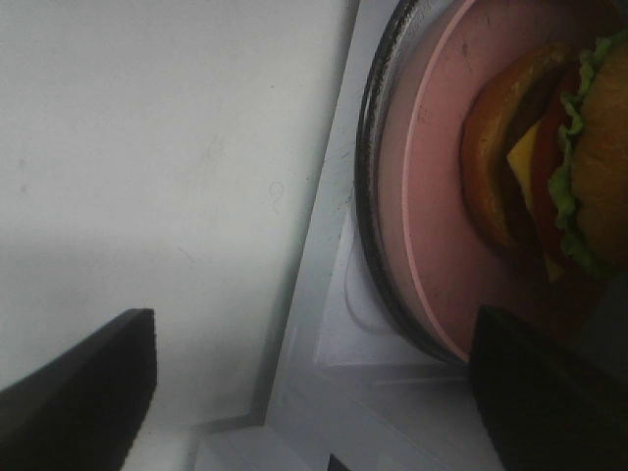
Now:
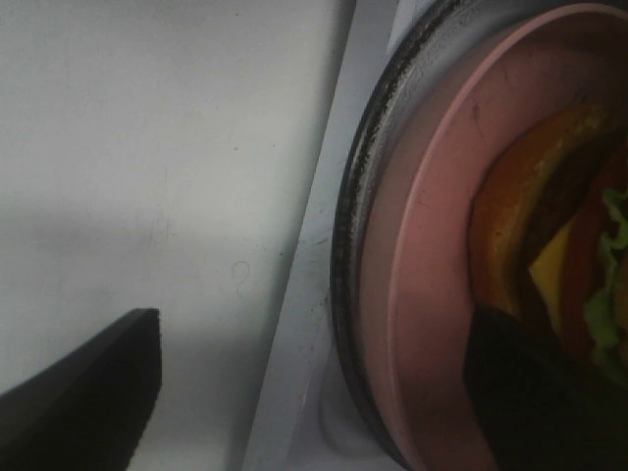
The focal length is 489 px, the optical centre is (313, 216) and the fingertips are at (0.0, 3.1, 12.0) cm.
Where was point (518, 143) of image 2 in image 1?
[499, 75]
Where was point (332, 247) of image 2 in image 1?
[355, 154]
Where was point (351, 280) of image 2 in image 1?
[370, 180]
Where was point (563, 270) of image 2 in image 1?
[533, 156]
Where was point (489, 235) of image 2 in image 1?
[477, 142]
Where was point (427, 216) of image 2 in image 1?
[428, 132]
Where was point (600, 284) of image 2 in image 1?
[559, 164]
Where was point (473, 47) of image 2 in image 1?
out of view
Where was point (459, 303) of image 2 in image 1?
[454, 207]
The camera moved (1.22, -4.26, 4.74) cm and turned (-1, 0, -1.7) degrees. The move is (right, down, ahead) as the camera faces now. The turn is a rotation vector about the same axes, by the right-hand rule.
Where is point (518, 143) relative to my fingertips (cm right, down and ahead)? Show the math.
Match in image 1: (499, 75)
Lens distortion: small
With the camera's turn undone = (499, 75) rotated by (1, 0, 1.7) degrees = (504, 71)
Parallax in y = 71 − 143 = -72 px
Pixels from centre = 71 − 216 = -145 px
Depth = (focal length × move down − pixels from centre × move ahead) / parallax = (489 × (-4.26) − (-145) × 4.74) / (-72) = (-2083.14 − (-687.3)) / (-72) = -1395.84 / (-72) = 19.4 cm
Right of the camera = (x − centre x) × depth / focal length = (518 − 313) × 19.4 / 489 = 8.1 cm
Down from the camera = (y − centre y) × depth / focal length = (143 − 216) × 19.4 / 489 = -2.9 cm
From the fingertips = (right, down, depth) − fingertips = (8.1, -2.9, 19.4) − (0.0, 3.1, 12.0) = (8.1, -6.0, 7.4) cm
Between the fingers? no
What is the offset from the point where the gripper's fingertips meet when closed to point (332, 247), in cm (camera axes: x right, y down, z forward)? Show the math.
Match in image 1: (355, 154)
Lens distortion: small
With the camera's turn undone = (355, 154) rotated by (1, 0, 1.7) degrees = (357, 147)
Parallax in y = 147 − 247 = -100 px
Pixels from centre = 147 − 216 = -69 px
Depth = (focal length × move down − pixels from centre × move ahead) / parallax = (489 × (-4.26) − (-69) × 4.74) / (-100) = (-2083.14 − (-327.06)) / (-100) = -1756.08 / (-100) = 17.6 cm
Right of the camera = (x − centre x) × depth / focal length = (332 − 313) × 17.6 / 489 = 0.7 cm
Down from the camera = (y − centre y) × depth / focal length = (247 − 216) × 17.6 / 489 = 1.1 cm
From the fingertips = (right, down, depth) − fingertips = (0.7, 1.1, 17.6) − (0.0, 3.1, 12.0) = (0.7, -2.0, 5.6) cm
Between the fingers? no
